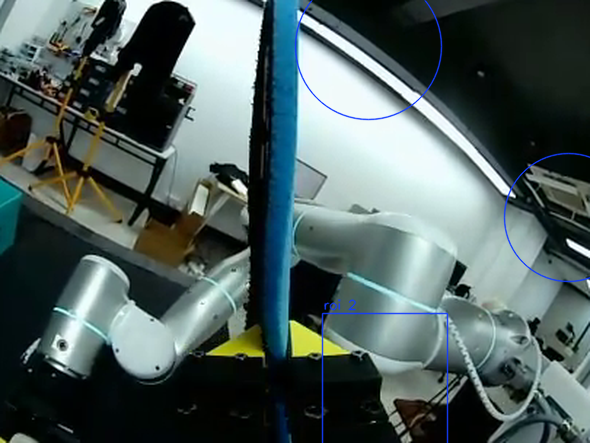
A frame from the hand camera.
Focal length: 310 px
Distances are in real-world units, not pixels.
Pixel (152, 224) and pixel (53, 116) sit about 190 cm from each other.
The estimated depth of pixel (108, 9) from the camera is 171 cm.
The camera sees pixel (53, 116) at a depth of 244 cm.
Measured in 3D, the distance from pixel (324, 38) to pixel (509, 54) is 206 cm.
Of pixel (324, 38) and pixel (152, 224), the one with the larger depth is pixel (324, 38).
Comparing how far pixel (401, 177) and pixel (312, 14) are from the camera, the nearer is pixel (312, 14).
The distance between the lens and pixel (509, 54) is 229 cm.
